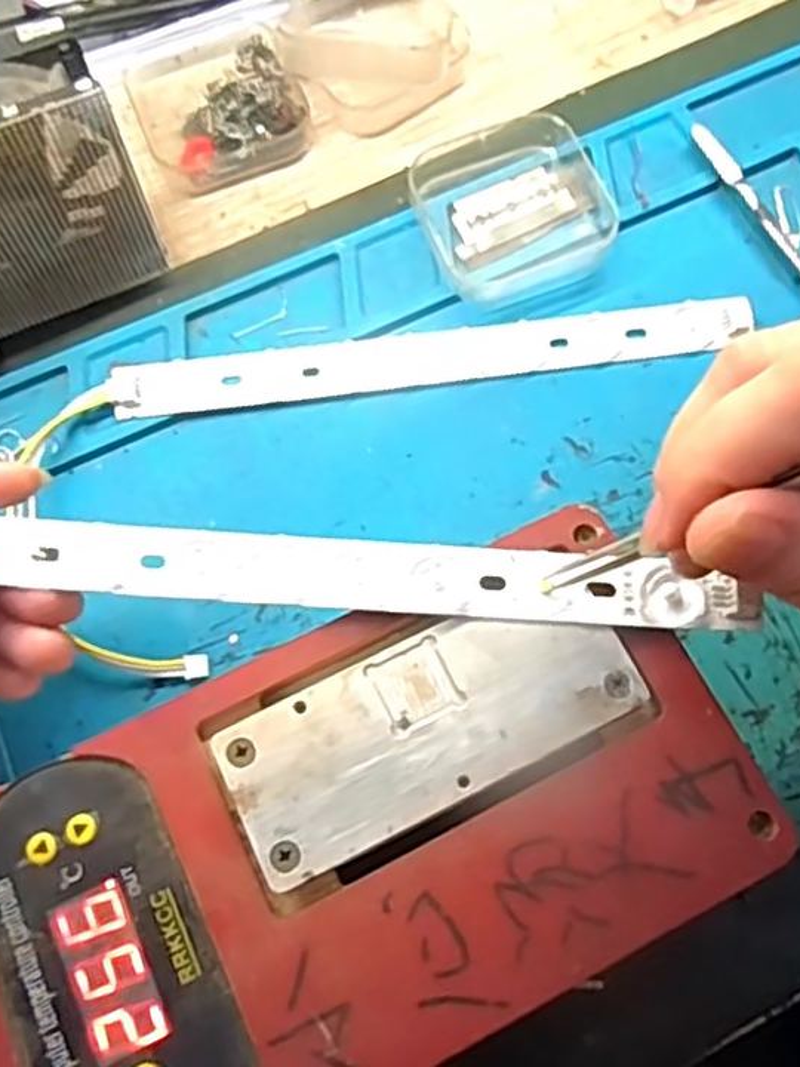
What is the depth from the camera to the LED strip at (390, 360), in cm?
31.9
